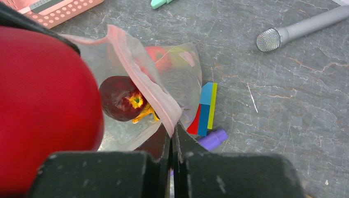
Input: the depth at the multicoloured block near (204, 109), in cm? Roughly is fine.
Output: 37 centimetres
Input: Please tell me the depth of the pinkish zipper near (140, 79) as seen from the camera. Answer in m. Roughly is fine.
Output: 0.12 metres
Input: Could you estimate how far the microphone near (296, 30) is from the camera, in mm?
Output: 380 millimetres
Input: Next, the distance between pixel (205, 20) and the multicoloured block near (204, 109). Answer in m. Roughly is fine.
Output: 0.22 metres
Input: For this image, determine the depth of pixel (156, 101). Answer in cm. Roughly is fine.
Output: 12 centimetres
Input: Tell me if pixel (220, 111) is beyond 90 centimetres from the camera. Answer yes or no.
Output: no
